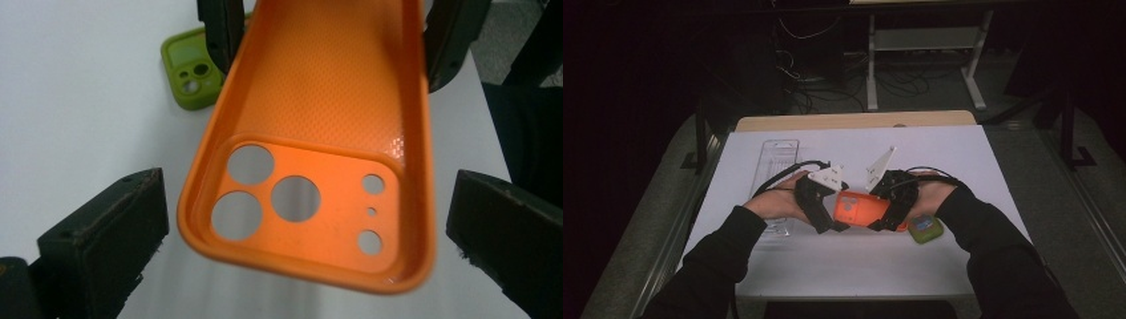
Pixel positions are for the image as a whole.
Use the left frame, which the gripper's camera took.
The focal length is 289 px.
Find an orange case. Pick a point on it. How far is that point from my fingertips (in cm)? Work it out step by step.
Where the fingertips would meet: at (306, 178), depth: about 11.4 cm
Orange case: at (326, 97), depth: about 11.5 cm
Ahead = object depth - fingertip depth = 11.5 - 11.4 = 0.1 cm
Right of the fingertips: about 0.8 cm
Down from the fingertips: about -3.2 cm
Straight-line distance = sqrt(ahead^2 + right^2 + down^2) = sqrt(0.1^2 + 0.8^2 + (-3.2)^2) = 3.3 cm
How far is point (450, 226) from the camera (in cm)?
8.6
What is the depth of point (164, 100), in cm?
23.8
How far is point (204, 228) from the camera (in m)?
0.089
